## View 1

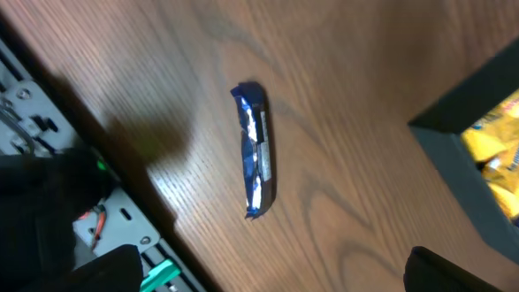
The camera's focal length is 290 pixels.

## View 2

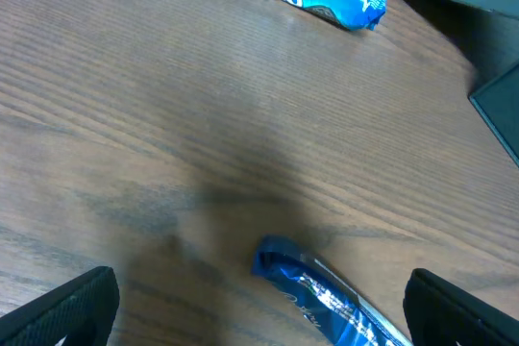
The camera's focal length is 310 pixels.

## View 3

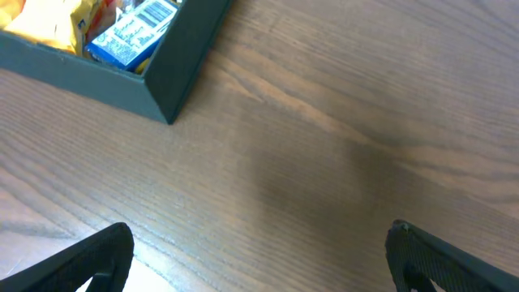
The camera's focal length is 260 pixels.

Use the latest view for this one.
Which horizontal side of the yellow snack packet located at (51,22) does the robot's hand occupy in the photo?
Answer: right
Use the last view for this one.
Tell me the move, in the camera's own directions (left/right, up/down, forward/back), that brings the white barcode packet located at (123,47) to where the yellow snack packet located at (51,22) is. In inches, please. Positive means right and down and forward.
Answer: -1.9, -0.6, -0.2
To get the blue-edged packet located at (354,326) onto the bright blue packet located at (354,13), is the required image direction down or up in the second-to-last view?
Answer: up
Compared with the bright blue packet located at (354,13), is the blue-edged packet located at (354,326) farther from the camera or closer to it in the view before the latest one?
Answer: closer
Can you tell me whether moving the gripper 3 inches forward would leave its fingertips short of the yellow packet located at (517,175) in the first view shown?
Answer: Yes.
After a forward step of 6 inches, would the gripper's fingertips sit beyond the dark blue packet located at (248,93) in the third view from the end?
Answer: No.
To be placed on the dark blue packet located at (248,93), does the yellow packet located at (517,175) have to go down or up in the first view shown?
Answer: up
